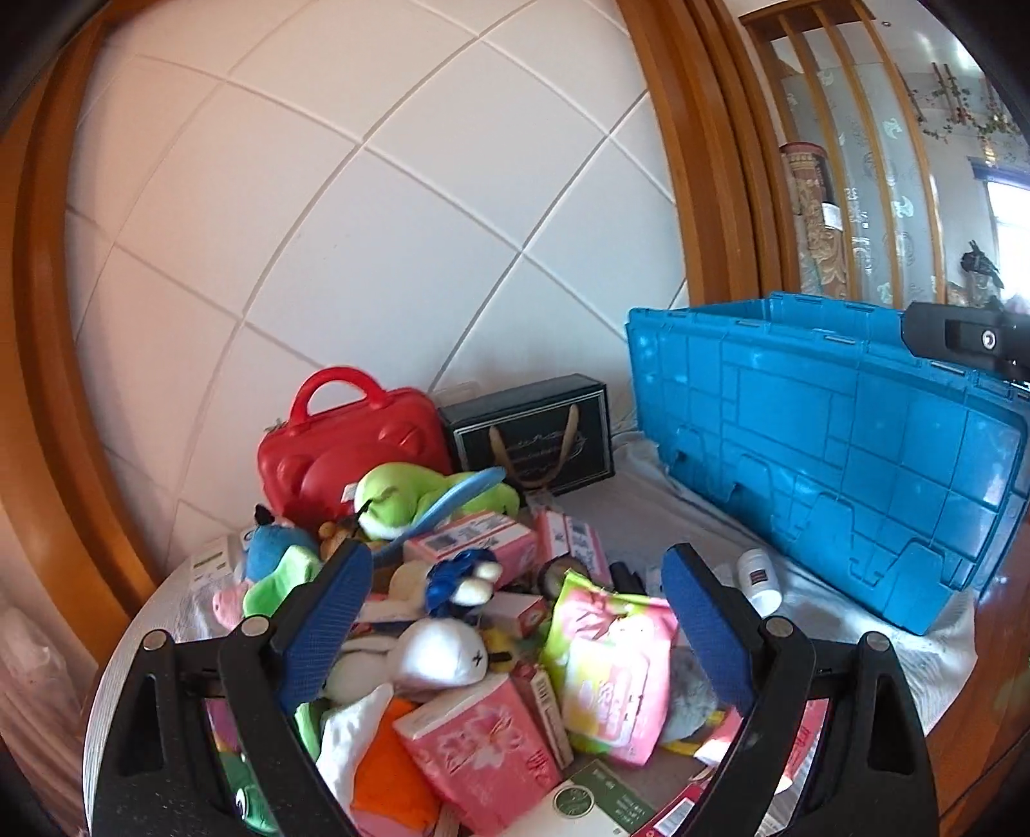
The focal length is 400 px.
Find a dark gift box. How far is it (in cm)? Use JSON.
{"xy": [534, 428], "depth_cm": 62.8}
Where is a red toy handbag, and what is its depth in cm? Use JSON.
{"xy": [309, 460], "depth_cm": 49.7}
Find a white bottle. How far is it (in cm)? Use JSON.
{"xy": [756, 577], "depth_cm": 36.0}
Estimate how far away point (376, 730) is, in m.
0.198
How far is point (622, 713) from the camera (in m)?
0.231
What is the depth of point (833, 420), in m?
0.274
